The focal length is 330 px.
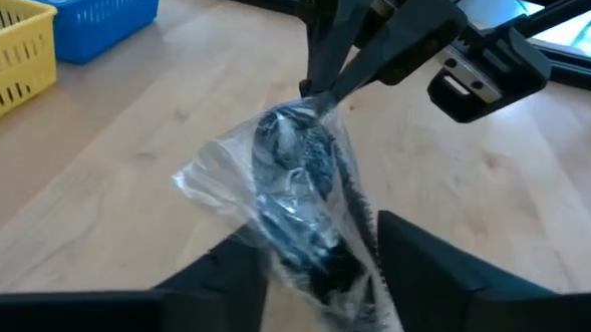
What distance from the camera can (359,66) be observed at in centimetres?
15.1

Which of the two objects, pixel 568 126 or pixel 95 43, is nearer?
pixel 95 43

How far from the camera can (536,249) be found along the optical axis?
0.219 m

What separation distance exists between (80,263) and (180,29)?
0.926ft

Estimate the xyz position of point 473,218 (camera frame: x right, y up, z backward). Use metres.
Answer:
(0.125, -0.037, -0.229)

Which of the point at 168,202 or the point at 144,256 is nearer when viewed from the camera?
the point at 144,256

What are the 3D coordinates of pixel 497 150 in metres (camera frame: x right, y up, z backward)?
(0.182, 0.014, -0.294)

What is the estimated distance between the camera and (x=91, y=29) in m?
0.270

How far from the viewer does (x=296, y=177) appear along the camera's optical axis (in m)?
0.100

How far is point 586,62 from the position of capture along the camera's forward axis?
432mm

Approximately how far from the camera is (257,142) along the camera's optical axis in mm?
101

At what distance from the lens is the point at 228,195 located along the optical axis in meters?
0.096

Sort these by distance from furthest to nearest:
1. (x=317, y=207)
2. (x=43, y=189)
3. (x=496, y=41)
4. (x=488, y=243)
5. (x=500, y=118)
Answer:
1. (x=500, y=118)
2. (x=488, y=243)
3. (x=43, y=189)
4. (x=496, y=41)
5. (x=317, y=207)

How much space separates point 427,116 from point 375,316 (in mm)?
253

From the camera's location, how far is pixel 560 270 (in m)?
0.210

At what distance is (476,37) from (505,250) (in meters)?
0.138

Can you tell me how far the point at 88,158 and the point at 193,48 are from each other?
17.2 cm

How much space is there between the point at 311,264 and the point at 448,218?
0.537ft

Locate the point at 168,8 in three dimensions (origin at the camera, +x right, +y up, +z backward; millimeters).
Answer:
(-156, 192, -393)

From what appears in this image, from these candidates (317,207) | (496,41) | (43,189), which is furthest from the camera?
(43,189)

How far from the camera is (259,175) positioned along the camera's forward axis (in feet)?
0.321

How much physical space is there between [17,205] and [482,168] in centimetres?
32.6

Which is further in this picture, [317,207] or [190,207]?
[190,207]
